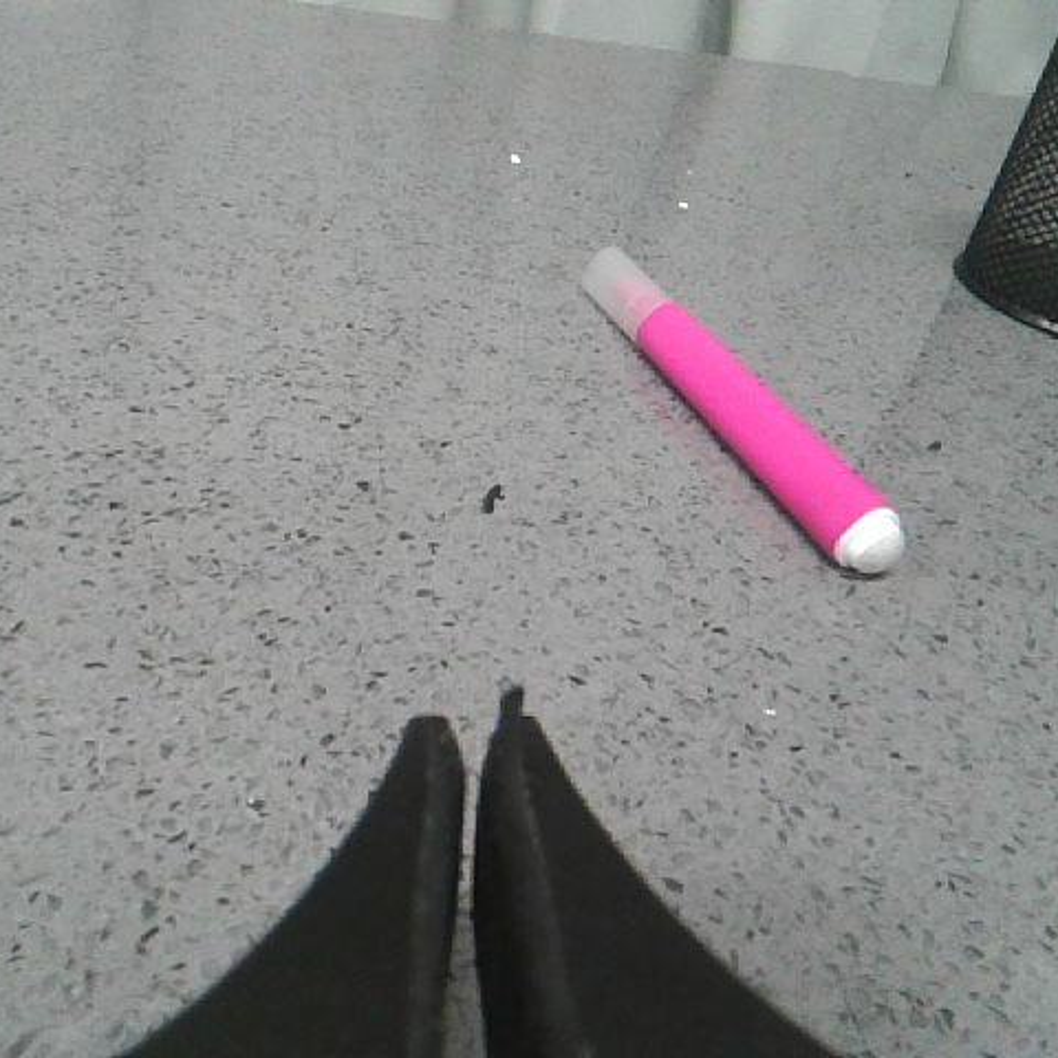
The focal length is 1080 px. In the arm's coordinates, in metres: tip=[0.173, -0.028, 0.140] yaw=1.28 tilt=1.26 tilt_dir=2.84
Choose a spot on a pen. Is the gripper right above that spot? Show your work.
Pen: pixel (845, 516)
Spot straight below the gripper: (440, 995)
Offset right in the picture ≈ 0.081 m
Offset up in the picture ≈ 0.103 m
Picture right, in the arm's axes = (cos(yaw), sin(yaw)) = (cos(1.28), sin(1.28)) = (0.287, 0.958)
Picture up, in the arm's axes = (-sin(yaw), cos(yaw)) = (-0.958, 0.287)
Move = offset right × picture right + offset up × picture up = 0.081 × (0.287, 0.958) + 0.103 × (-0.958, 0.287) = (-0.075, 0.107) m
New position = tip + move = (0.173, -0.028) + (-0.075, 0.107) = (0.098, 0.079) m
Length of the move = √((-0.075)² + 0.107²) = 0.131 m
Lined up (within 0.02 m)? 0.131 ≥ 0.02, so no
